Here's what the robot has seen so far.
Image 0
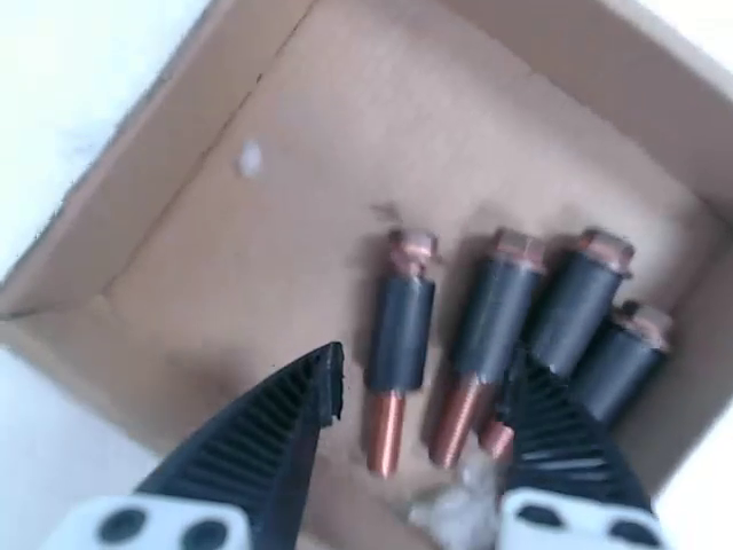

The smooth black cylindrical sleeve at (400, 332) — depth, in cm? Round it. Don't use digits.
sixteen centimetres
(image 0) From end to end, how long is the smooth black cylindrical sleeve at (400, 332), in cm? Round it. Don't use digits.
four centimetres
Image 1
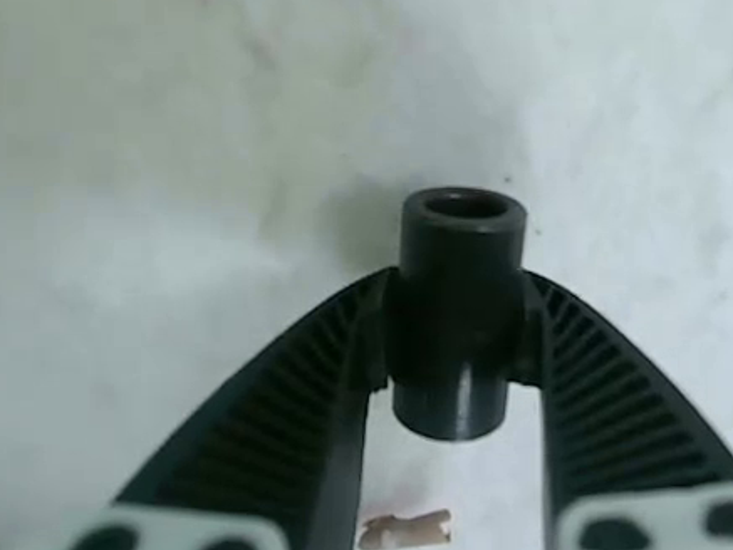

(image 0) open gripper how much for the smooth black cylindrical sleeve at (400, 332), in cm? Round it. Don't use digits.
two centimetres
